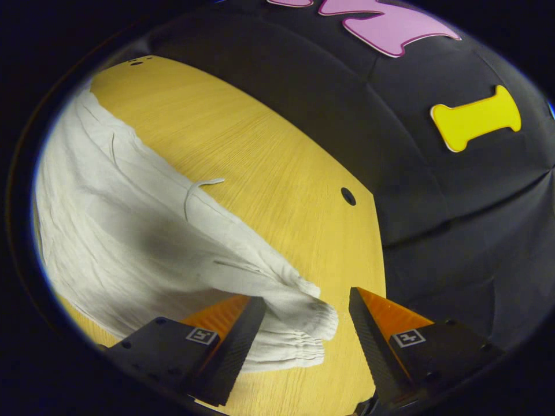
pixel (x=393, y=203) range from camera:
0.554 m
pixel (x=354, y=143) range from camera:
0.435 m
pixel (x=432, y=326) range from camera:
0.050 m
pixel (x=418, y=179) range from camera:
0.436 m
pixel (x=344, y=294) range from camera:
0.246 m
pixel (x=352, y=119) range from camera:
0.377 m
